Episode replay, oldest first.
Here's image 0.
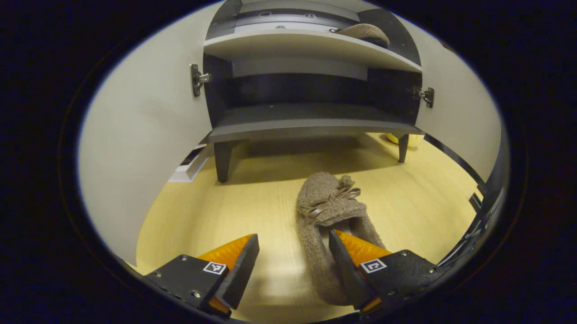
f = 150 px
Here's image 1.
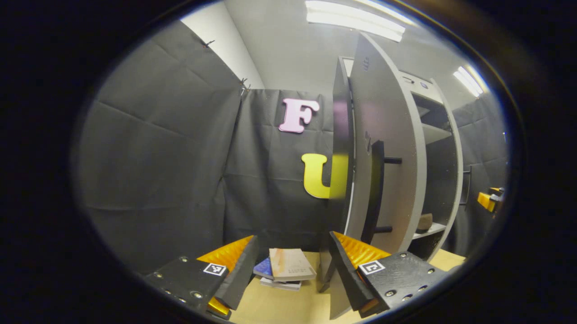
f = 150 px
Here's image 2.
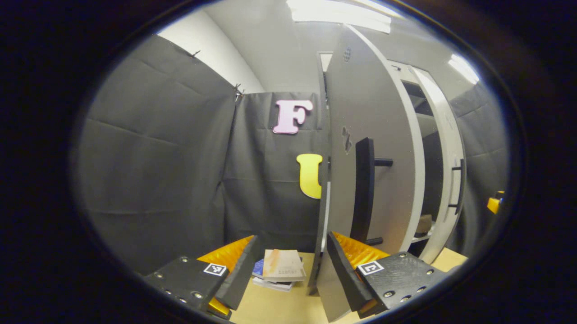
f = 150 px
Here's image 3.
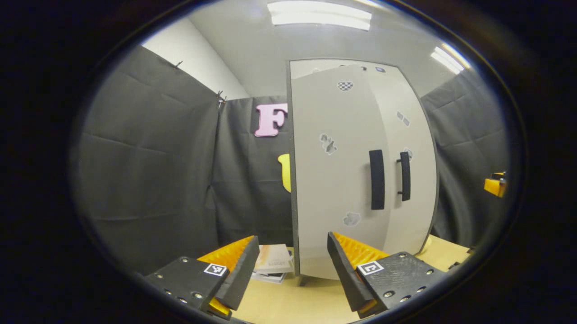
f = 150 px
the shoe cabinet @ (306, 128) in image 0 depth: 202 millimetres
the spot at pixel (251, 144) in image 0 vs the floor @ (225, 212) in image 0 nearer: the floor @ (225, 212) in image 0
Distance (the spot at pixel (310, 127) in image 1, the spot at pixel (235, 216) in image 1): 908 millimetres
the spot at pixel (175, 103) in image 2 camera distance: 561 millimetres
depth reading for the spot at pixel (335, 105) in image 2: 330 millimetres
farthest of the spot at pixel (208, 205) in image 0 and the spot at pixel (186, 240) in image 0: the spot at pixel (208, 205) in image 0
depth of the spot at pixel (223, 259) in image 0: 80 millimetres
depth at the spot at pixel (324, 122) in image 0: 218 millimetres
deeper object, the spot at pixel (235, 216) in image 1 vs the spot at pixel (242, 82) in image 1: the spot at pixel (242, 82) in image 1
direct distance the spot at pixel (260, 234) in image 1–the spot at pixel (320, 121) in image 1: 1044 millimetres
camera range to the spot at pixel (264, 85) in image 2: 2607 millimetres
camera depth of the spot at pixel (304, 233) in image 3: 369 millimetres
